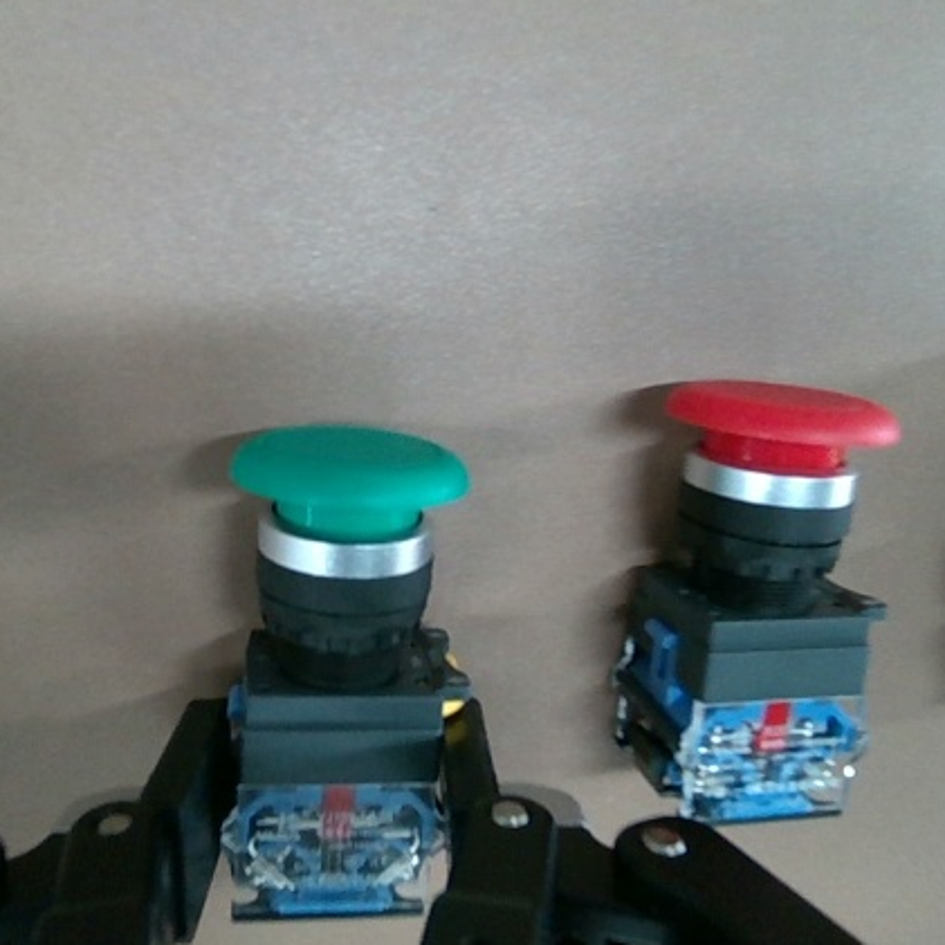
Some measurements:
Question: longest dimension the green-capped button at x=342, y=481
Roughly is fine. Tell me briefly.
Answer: About 4 centimetres, I think.

